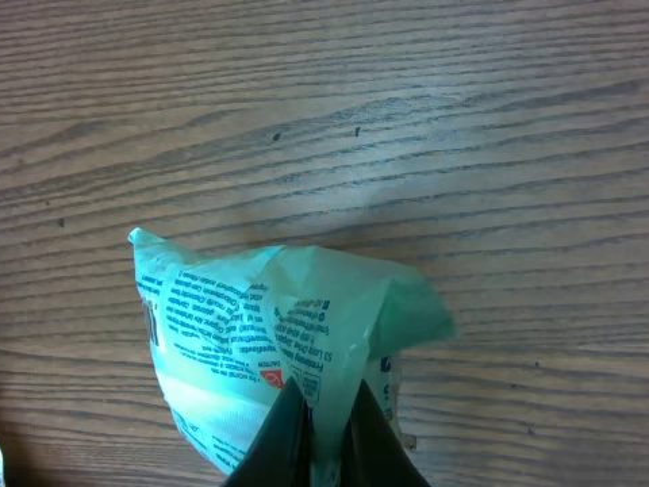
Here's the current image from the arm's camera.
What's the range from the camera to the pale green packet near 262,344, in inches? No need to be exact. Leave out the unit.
4
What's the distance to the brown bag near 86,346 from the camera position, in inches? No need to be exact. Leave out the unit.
Brown bag not visible
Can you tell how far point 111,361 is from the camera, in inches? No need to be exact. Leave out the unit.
9
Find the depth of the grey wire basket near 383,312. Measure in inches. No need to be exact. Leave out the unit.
Not in frame
